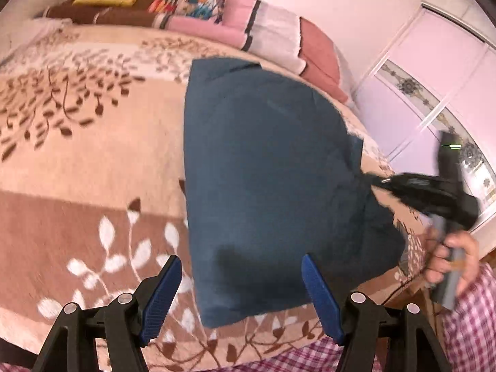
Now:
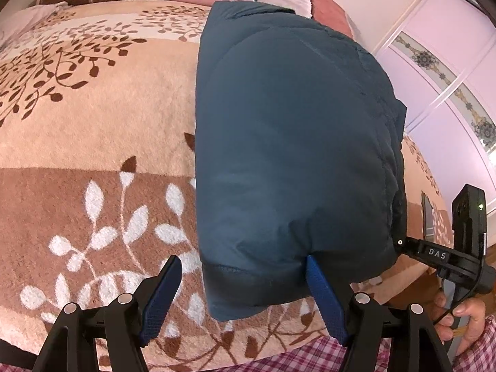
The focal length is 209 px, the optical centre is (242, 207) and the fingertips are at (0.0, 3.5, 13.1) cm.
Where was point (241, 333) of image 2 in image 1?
[223, 341]
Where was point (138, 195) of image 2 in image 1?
[142, 230]
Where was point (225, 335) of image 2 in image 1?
[210, 342]
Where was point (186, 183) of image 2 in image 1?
[181, 223]
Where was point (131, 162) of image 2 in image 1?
[136, 203]
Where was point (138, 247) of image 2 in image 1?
[143, 271]
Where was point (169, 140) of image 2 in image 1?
[167, 185]
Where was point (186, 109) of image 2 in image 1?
[180, 157]
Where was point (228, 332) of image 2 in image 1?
[212, 340]
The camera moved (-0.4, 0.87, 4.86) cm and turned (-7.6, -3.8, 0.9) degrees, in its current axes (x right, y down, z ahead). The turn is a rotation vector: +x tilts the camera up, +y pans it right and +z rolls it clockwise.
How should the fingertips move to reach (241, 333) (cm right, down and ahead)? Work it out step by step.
In image 1: (223, 341)
Lens distortion: too large to triangulate
Depth ≈ 14.4 cm
Right of the camera ≈ 0.0 cm
Down from the camera ≈ 10.0 cm
Offset = (right, down, depth) - fingertips = (0.0, 10.0, 14.4) - (0.0, 3.5, 13.1) = (0.0, 6.5, 1.3) cm
Between the fingers? no
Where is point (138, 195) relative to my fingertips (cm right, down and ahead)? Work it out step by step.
In image 1: (142, 230)
Lens distortion: small
Without the rotation = (142, 230) rotated by (7.6, 3.8, -0.9) degrees = (159, 203)
Shift in x = 159 - 138 = 21 px
Pixels from centre = 159 - 242 = -83 px
Depth = (focal length * move right - pixels from centre * move ahead) / shift = (209 * (-0.4) - (-83) * 4.86) / 21 = (-83.6 - (-403.38)) / 21 = 319.78 / 21 = 15.2 cm
Right of the camera ≈ -8.3 cm
Down from the camera ≈ -1.0 cm
Offset = (right, down, depth) - fingertips = (-8.3, -1.0, 15.2) - (0.0, 3.5, 13.1) = (-8.3, -4.5, 2.1) cm
Between the fingers? no
